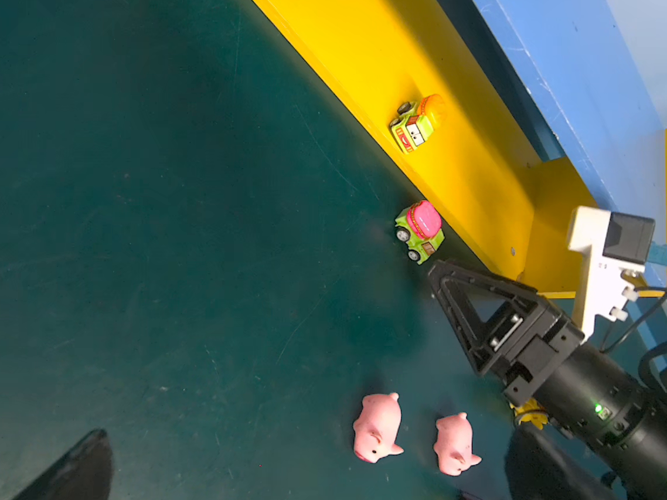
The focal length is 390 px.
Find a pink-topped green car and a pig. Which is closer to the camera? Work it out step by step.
Pink-topped green car: pixel (418, 221), depth ≈ 34.0 cm
Pig: pixel (378, 422), depth ≈ 28.8 cm
Comparison: 28.8 < 34.0
Closer to the camera: pig
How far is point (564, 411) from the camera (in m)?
0.258
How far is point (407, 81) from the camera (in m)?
0.381
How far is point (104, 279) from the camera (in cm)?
21.5
